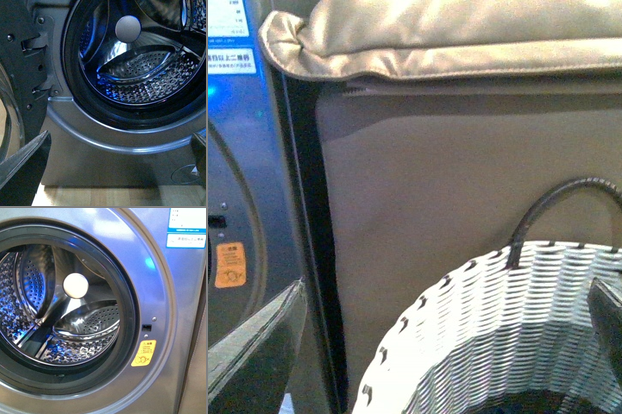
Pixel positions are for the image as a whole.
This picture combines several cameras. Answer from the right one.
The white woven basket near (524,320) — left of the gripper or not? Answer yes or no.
no
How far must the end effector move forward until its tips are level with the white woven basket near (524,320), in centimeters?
around 21.8cm
